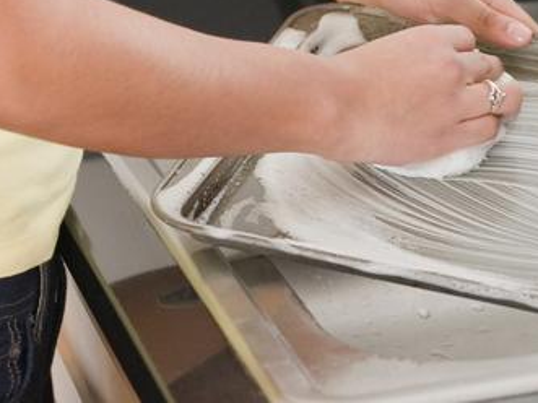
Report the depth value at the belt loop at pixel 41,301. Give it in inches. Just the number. 55.8
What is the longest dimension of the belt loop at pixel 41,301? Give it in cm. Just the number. 4.4
